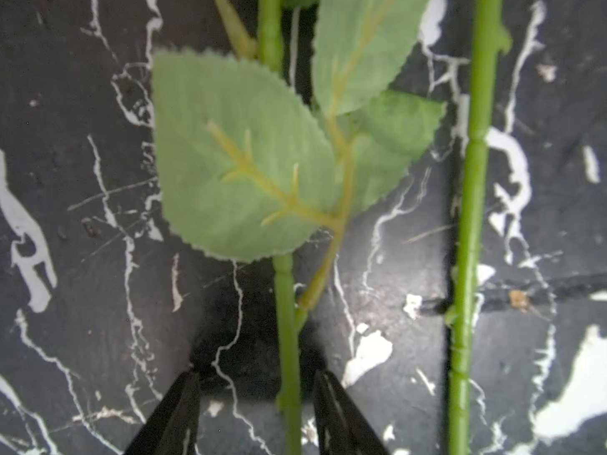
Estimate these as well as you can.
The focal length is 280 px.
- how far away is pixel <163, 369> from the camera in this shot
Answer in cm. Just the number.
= 8.9
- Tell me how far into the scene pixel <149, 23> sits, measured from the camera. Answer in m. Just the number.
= 0.067
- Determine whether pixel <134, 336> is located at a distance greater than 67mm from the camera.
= Yep
